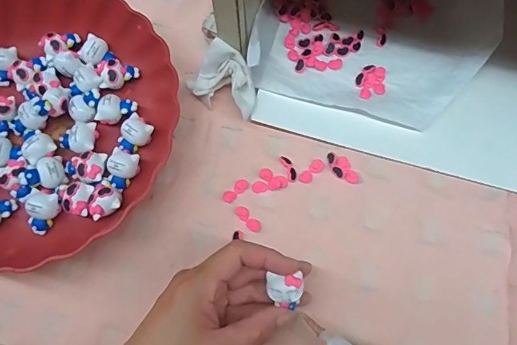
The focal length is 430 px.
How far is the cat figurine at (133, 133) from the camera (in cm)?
36.4
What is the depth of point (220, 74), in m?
0.350
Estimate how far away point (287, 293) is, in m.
0.292
